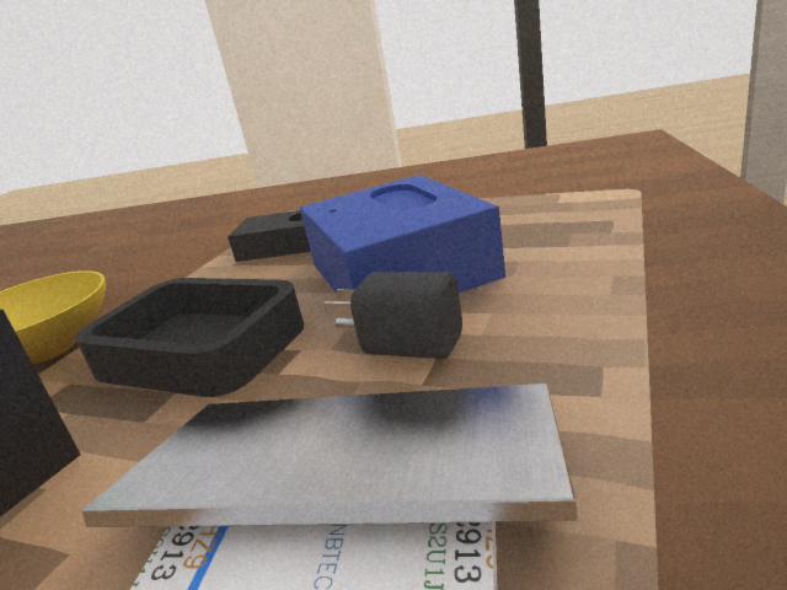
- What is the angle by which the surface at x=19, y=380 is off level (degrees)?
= 90
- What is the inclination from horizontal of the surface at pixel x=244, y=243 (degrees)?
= 90
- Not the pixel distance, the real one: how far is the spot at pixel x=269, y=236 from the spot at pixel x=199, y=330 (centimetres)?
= 11
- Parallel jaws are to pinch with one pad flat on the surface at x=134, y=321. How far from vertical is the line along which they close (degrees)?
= 90
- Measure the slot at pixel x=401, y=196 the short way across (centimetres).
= 3
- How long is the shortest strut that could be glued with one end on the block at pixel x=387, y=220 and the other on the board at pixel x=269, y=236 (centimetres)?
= 2
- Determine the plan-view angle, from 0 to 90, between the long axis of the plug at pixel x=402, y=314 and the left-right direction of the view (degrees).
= 22
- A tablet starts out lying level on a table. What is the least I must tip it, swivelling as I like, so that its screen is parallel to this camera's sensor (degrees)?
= 65
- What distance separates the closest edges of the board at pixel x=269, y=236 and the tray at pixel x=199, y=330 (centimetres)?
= 8
